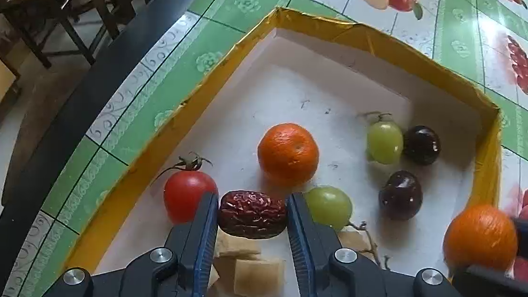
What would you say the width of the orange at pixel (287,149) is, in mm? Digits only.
33
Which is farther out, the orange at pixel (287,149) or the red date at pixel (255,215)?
orange
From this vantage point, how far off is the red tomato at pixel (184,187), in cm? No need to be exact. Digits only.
15
